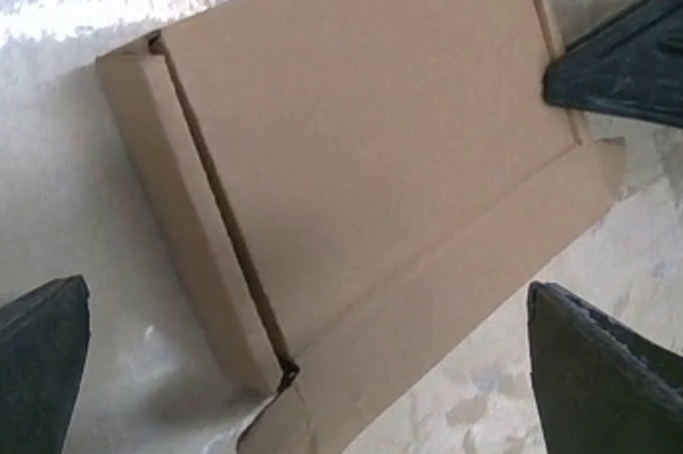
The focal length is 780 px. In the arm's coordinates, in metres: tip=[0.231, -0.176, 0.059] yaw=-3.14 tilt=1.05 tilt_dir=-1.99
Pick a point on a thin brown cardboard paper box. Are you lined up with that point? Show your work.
Thin brown cardboard paper box: pixel (359, 166)
Going straight down, the gripper lands at: (241, 287)
Error right in the image: about 0.032 m
Error up in the image: about 0.028 m
Image right, in the arm's axes = (cos(yaw), sin(yaw)) = (cos(-3.14), sin(-3.14)) = (-1.000, -0.002)
Image up, in the arm's axes = (-sin(yaw), cos(yaw)) = (0.002, -1.000)
Move = error right * image right + error up * image up = 0.032 * (-1.000, -0.002) + 0.028 * (0.002, -1.000) = (-0.032, -0.028) m
Goal = tip + move = (0.231, -0.176) + (-0.032, -0.028) = (0.199, -0.204) m
Length of the move = sqrt((-0.032)^2 + (-0.028)^2) = 0.043 m
Lined up (within 0.02 m)? 0.043 >= 0.02, so no
